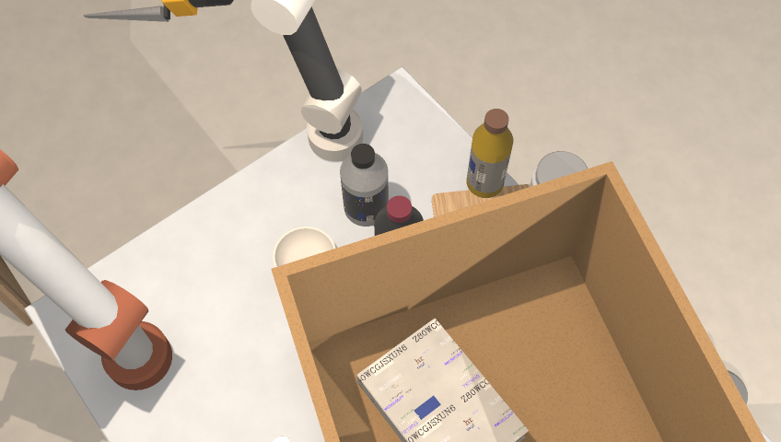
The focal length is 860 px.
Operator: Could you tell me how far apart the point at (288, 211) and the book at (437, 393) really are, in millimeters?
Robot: Around 338mm.
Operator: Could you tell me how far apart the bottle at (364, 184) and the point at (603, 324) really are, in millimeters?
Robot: Around 358mm.
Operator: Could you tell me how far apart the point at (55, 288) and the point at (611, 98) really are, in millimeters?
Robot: Around 1782mm.
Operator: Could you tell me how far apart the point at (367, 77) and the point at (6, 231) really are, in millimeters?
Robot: Around 1657mm.
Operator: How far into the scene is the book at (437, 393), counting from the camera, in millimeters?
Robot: Approximately 1031mm.
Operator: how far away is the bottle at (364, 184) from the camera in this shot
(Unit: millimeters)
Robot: Its depth is about 1088mm.
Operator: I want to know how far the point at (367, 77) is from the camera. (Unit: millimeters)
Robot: Close to 2361mm.
